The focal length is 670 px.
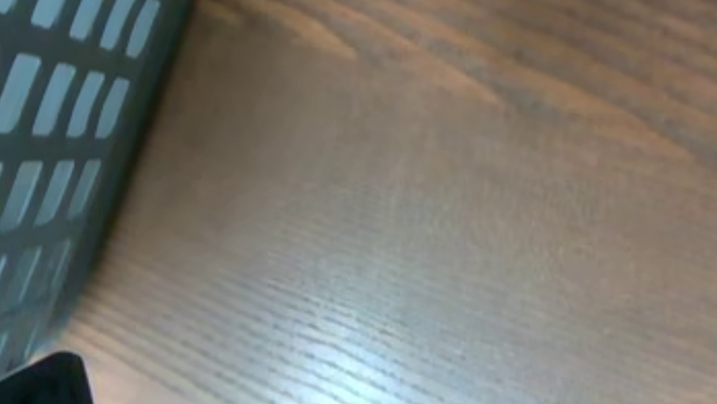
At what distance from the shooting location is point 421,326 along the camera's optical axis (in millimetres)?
313

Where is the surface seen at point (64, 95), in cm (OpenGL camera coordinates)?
(-11.2, 4.1, -26.2)

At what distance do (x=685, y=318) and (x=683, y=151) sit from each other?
74 millimetres

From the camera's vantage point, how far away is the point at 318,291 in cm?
32.2

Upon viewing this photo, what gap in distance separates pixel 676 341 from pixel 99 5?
0.914ft

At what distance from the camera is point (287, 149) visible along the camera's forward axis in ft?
1.06

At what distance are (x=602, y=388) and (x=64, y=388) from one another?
256 millimetres

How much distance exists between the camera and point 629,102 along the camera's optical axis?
0.957 ft

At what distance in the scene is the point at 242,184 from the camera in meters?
0.33

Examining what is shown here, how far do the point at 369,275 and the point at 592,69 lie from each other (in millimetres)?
140

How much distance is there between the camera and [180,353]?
1.103ft

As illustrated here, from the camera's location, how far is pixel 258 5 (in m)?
0.32

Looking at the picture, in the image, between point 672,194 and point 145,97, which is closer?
point 672,194

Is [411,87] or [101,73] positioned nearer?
[101,73]

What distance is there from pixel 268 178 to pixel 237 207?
2.1cm

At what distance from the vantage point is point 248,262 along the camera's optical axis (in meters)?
0.33

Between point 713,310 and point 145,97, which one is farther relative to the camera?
point 145,97

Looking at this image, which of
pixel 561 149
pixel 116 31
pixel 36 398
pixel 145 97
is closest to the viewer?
pixel 36 398

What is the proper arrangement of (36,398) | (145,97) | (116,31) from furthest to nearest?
(145,97), (116,31), (36,398)

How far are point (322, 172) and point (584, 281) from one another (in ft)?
0.43

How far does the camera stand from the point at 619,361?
29.7cm

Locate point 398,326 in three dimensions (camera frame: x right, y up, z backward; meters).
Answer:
(0.019, -0.057, -0.315)

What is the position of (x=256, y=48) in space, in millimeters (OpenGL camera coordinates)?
(-49, 75, -324)
